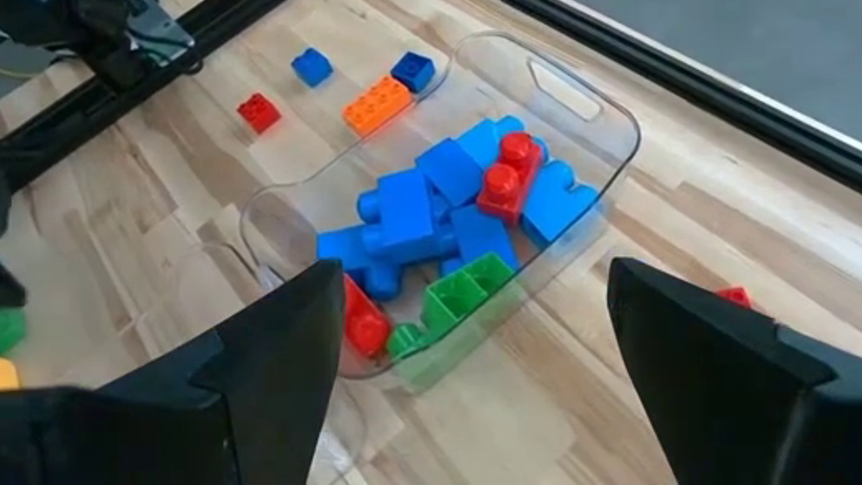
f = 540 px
- The small blue block at pixel 412,72 doesn't move. Which direction in the frame, up or down, does the red block at pixel 512,172 have to travel to reach it?
1. down
2. up
- 2.
- To drag the small blue block at pixel 412,72 across to the big blue block at pixel 445,163, does it go up or down in the image?
1. down
2. up
- 1.
- Does the red block at pixel 512,172 have a width smaller than 0.8 in?
1. Yes
2. No
- 2.
